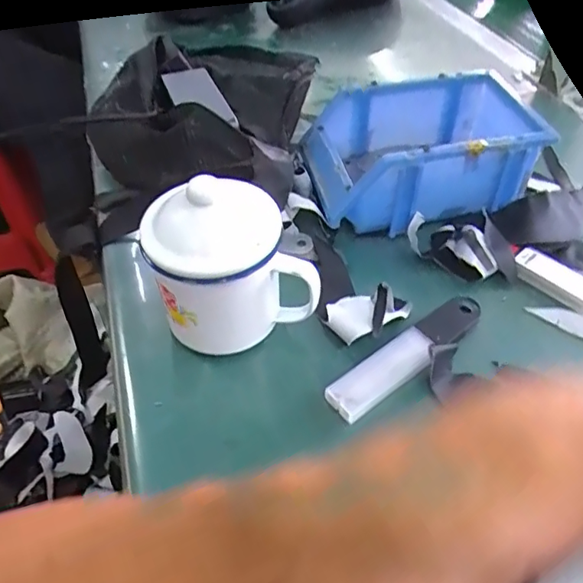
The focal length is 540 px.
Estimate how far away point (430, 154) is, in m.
0.424
